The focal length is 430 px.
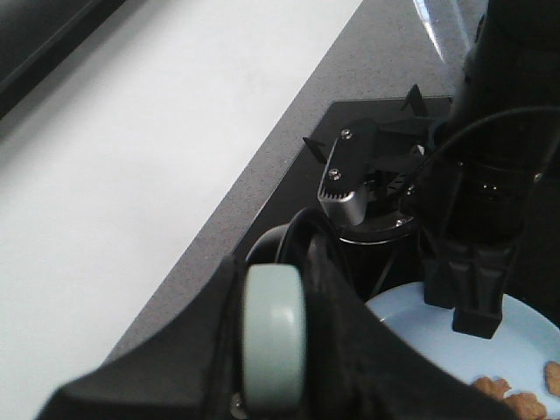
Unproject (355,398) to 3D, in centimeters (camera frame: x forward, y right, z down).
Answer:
(6.2, 1.1, 3.0)

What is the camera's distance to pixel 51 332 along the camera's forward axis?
0.528 m

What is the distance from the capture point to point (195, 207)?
0.656 metres

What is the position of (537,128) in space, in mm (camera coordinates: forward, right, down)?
(205, 122, -30)

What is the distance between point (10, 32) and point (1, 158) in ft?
0.437

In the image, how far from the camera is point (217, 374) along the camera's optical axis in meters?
0.069

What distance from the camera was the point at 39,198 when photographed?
49.9cm

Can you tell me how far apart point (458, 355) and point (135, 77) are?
19.03 inches

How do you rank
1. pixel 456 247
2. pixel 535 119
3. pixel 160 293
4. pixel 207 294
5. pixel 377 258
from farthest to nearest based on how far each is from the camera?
pixel 160 293 > pixel 377 258 > pixel 456 247 > pixel 535 119 > pixel 207 294

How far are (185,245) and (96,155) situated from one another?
0.628 feet

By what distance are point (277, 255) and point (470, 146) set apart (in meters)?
0.133

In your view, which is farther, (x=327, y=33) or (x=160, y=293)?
(x=327, y=33)

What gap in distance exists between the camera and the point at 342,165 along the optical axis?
0.255 m

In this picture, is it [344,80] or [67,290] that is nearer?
[67,290]

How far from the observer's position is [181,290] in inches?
23.60

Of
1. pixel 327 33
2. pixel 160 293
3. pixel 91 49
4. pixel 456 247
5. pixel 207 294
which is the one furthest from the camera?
pixel 327 33

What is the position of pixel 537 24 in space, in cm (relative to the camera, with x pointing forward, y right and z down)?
(17.5, 10.4, -6.7)

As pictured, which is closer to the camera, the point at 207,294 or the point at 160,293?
the point at 207,294

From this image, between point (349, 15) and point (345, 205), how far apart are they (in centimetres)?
70.4

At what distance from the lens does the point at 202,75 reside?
63.2 centimetres

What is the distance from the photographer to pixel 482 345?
0.339 m

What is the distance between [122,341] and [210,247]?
172mm

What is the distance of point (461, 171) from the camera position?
23.3cm
